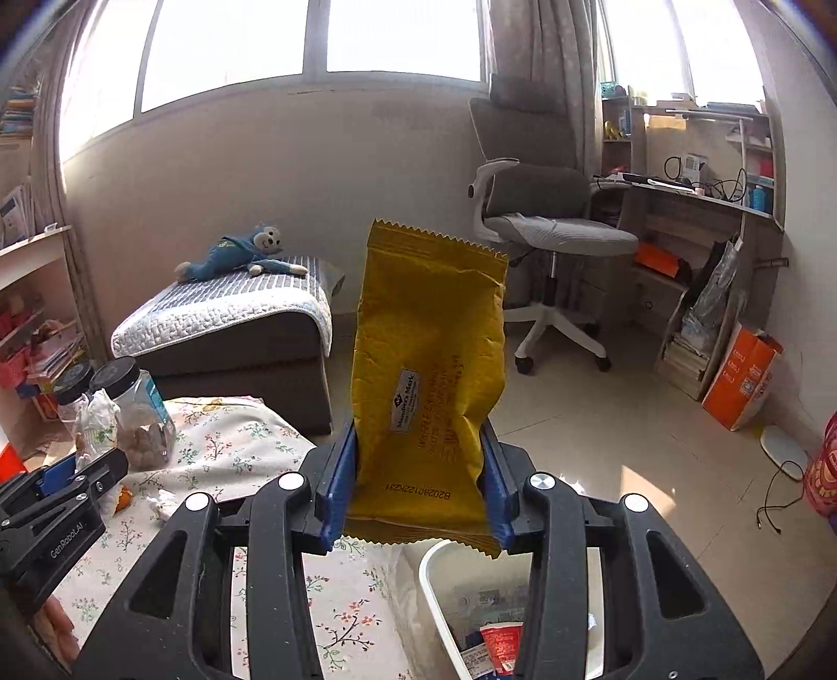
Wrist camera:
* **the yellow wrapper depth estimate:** 10.9 cm.
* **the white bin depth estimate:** 29.8 cm.
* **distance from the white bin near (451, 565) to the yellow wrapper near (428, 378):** 30.6 cm.
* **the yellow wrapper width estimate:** 5.0 cm.
